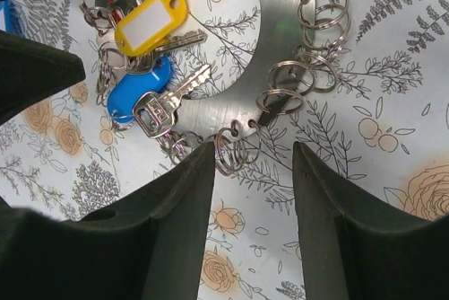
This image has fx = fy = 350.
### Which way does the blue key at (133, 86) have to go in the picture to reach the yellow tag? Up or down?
Up

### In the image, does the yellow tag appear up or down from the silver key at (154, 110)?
Up

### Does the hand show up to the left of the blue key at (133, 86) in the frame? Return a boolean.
False

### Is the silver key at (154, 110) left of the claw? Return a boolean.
True

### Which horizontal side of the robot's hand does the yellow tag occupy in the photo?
Left

